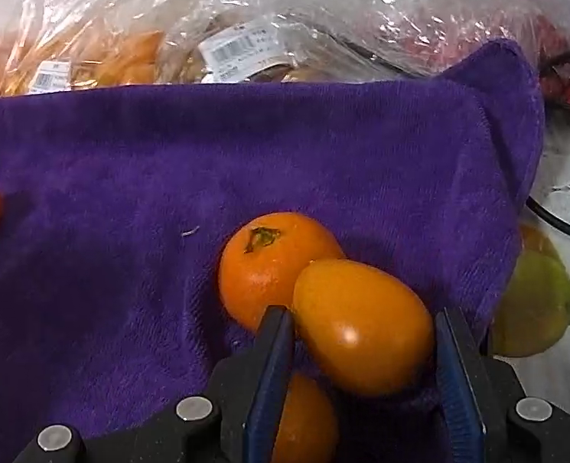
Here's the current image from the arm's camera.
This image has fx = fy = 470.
Operator: From where the camera is, is the spot at pixel 139,86 the more distant one compared to the spot at pixel 140,399?
A: Yes
B: No
Robot: A
Operator: What's the distance from my viewpoint to the spot at pixel 85,262?
A: 29.9 centimeters
B: 20.5 centimeters
Robot: B
Operator: Where along the depth axis is the spot at pixel 111,161, counting from the camera?
A: 25.5 centimeters
B: 87.0 centimeters
C: 47.1 centimeters
Robot: A
Operator: Let me check the distance from the spot at pixel 537,229 to the spot at pixel 544,317.
A: 3.1 centimeters
B: 4.4 centimeters
C: 6.1 centimeters
Robot: B
Operator: Find how much deeper the spot at pixel 537,229 is than the spot at pixel 455,258 in this image.
A: 5.6 centimeters
B: 3.5 centimeters
Robot: B
